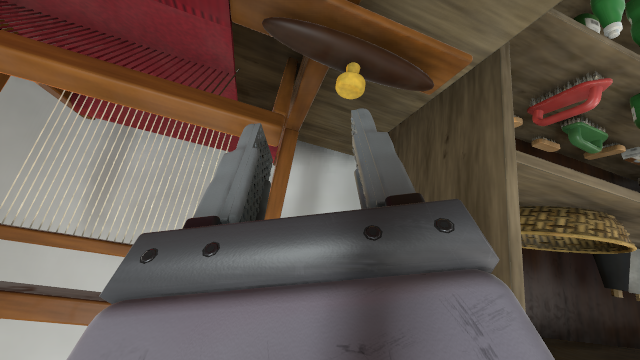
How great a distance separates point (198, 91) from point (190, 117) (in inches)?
0.90

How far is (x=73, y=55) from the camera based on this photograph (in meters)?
0.17

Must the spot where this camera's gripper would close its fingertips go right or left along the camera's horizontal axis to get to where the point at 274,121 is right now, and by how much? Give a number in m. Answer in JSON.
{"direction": "left", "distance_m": 0.029}

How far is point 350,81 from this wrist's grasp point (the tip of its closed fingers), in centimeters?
5.5

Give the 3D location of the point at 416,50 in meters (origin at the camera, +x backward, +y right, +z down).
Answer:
(-0.189, 0.075, -0.101)

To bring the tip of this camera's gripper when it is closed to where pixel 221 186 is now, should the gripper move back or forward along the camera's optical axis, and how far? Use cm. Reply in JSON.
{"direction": "back", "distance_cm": 5.1}

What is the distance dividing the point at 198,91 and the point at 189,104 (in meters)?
0.02

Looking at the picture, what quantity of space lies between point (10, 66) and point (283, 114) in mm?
177

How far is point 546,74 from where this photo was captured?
60.0cm

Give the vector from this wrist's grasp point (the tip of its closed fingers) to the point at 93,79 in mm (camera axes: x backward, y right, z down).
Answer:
(-11, -145, -40)

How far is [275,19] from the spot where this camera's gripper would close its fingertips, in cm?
9.0

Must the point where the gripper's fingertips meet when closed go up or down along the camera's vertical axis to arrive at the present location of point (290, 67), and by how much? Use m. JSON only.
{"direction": "up", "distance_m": 0.115}

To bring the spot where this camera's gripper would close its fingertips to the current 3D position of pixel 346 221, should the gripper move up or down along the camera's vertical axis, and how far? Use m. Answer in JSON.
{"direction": "down", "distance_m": 0.038}

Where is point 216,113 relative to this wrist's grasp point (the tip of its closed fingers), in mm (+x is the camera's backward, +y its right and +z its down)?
(-29, -70, -22)

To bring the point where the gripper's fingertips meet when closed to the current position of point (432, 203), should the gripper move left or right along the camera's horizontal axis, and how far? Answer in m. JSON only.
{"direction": "right", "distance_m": 0.038}

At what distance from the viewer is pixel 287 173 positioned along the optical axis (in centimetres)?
35.0

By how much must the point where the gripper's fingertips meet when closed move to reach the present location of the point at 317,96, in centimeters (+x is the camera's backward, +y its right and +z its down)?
(-29.5, 0.2, -12.7)

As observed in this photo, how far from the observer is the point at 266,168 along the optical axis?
0.470 ft

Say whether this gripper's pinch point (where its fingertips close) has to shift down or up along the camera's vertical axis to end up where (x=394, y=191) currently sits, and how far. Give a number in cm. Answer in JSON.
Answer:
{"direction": "down", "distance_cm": 3.1}

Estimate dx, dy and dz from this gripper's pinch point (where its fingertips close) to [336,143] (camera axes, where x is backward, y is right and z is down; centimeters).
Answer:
(-47.2, 4.9, -6.7)
